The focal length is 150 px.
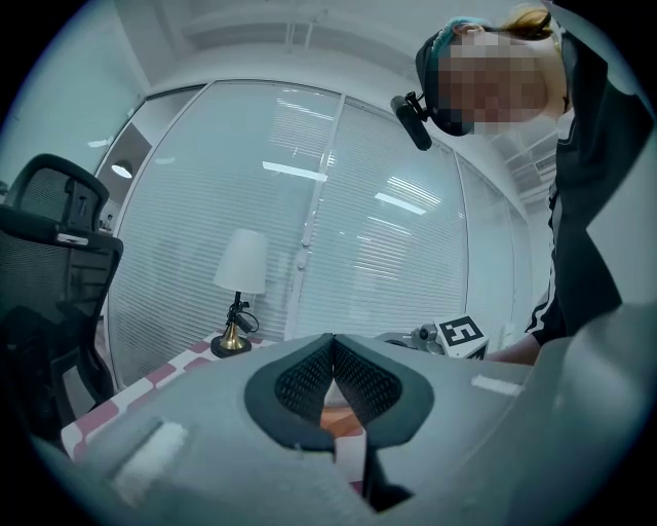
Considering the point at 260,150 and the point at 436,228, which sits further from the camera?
the point at 436,228

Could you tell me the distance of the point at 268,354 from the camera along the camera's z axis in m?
0.07

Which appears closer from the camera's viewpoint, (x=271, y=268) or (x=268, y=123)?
(x=271, y=268)

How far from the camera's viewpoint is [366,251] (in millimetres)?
723

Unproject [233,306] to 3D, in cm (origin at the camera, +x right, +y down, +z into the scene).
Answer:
(-29.9, 14.2, 42.2)

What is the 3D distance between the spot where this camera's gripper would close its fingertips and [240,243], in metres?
0.40

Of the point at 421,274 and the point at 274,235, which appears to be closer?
the point at 274,235

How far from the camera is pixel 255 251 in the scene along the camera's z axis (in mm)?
412

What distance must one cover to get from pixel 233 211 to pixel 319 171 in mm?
452

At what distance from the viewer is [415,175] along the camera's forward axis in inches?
34.14

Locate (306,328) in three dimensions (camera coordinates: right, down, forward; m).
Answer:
(-0.102, 0.286, 0.619)

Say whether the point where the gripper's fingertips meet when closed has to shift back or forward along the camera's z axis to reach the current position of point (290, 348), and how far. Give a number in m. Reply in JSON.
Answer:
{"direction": "back", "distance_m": 0.028}

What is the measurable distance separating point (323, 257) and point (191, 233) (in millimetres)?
617

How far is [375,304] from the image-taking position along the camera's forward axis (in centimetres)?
70.0

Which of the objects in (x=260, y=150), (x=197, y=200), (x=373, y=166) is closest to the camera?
(x=197, y=200)

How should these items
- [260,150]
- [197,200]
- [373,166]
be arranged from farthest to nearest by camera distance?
[373,166]
[260,150]
[197,200]

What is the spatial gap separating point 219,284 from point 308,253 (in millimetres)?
370

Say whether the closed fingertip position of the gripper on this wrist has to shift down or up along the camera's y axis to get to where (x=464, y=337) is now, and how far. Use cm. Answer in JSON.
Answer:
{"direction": "down", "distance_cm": 5.4}

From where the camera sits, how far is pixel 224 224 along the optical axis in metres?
0.59

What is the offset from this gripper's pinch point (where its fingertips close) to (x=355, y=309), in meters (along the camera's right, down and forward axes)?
(0.106, 0.169, 0.567)

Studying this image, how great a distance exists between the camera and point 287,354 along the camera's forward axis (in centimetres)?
7.7

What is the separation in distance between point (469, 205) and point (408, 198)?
0.70 m

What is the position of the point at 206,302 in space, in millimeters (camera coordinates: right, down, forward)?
(-529, 179, 547)

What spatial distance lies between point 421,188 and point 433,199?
0.12 m

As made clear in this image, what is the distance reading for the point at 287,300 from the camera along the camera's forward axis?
2.030 feet

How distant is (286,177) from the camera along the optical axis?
674 mm

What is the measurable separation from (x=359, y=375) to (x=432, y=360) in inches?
1.63
